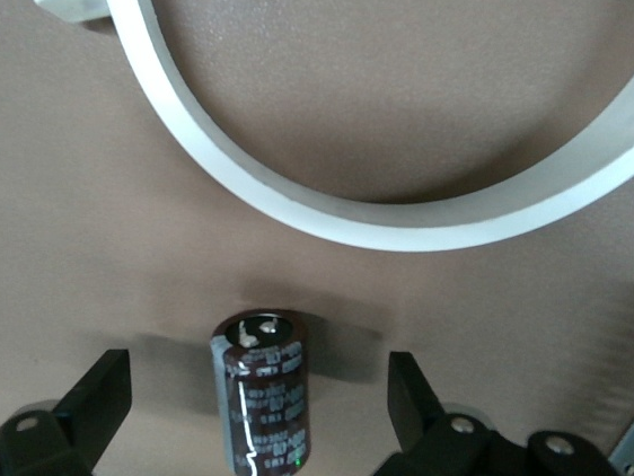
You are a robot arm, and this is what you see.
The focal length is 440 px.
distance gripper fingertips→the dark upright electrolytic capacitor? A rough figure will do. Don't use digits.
four centimetres
